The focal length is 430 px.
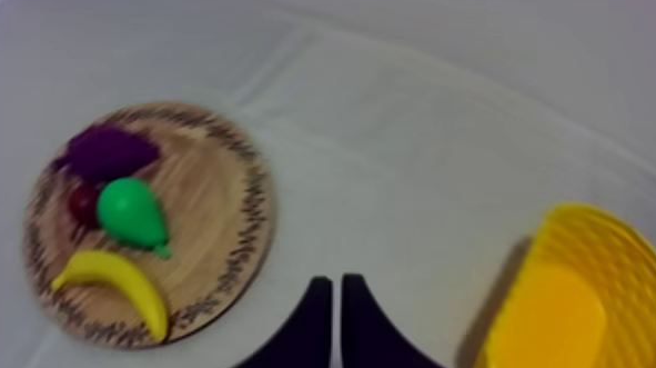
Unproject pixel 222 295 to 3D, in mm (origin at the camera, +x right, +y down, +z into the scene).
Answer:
(-98, 102, 383)

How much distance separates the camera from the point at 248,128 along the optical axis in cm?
50.1

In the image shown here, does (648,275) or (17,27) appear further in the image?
(17,27)

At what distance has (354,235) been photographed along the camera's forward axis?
0.436 m

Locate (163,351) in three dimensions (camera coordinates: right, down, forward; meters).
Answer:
(-0.156, 0.156, 0.362)

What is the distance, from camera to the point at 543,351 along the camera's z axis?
37.6 centimetres

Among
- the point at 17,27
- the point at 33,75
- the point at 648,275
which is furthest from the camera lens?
the point at 17,27

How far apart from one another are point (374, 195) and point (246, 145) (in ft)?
0.496

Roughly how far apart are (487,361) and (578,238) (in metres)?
0.190

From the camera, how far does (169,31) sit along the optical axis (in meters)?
0.593

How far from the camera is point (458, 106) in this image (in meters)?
0.536

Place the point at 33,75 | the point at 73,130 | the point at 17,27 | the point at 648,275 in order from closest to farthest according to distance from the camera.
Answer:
the point at 648,275, the point at 73,130, the point at 33,75, the point at 17,27

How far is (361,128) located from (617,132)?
1.241ft

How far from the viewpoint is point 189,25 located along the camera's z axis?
601mm

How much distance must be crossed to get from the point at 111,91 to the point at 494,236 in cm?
51.7

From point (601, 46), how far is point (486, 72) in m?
0.173

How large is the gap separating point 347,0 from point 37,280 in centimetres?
54.6

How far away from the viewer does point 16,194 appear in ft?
1.439

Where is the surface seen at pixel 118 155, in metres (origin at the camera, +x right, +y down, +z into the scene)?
(-0.232, -0.032, 0.436)

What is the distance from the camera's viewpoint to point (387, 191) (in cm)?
46.4

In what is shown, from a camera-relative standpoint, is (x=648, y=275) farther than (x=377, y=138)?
No

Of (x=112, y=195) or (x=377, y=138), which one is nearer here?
(x=112, y=195)

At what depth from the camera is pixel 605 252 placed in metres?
0.380
